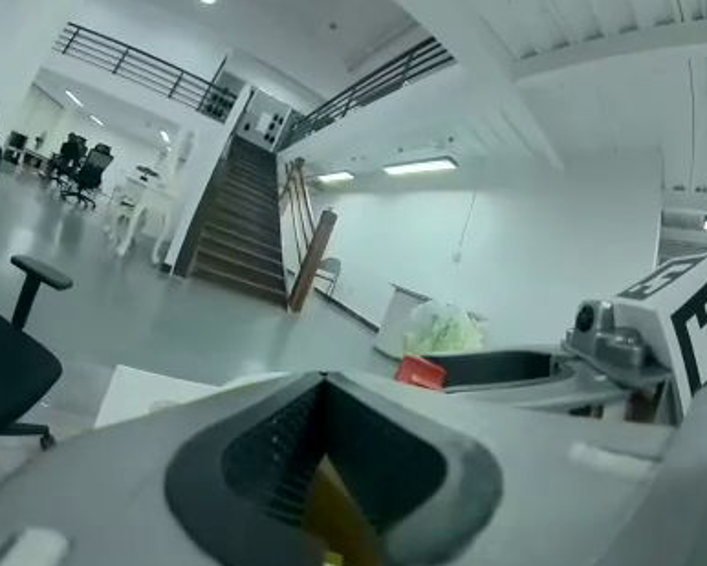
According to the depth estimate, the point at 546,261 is 7.5 feet from the camera.
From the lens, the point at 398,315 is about 9.5 feet away.
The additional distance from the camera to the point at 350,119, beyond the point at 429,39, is 2.7 feet.
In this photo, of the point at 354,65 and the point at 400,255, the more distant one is the point at 354,65.
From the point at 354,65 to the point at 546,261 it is 16.8 feet.
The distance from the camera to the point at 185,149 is 9.0 feet.
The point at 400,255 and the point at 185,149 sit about 10.0 feet from each other.
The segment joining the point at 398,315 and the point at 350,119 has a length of 8.4 feet.
